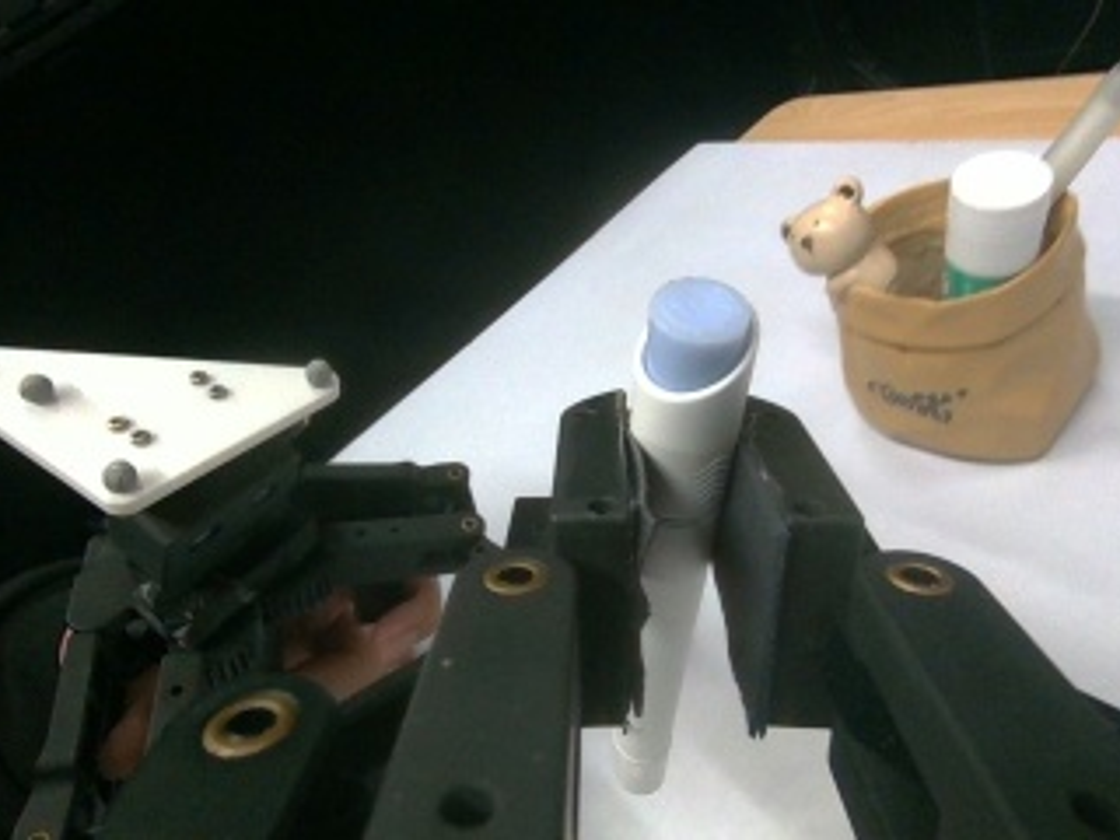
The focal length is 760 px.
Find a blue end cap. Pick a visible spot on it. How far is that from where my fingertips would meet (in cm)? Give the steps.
Where the fingertips would meet: at (657, 463), depth: about 11.2 cm
Blue end cap: at (698, 341), depth: about 7.9 cm
Forward = object depth - fingertip depth = 7.9 - 11.2 = -3.3 cm
Right of the fingertips: about 0.2 cm
Down from the fingertips: about -1.5 cm
Straight-line distance = sqrt(forward^2 + right^2 + down^2) = sqrt((-3.3)^2 + 0.2^2 + (-1.5)^2) = 3.6 cm
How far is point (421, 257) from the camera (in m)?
1.03
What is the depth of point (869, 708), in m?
0.07
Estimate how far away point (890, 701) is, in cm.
6.2
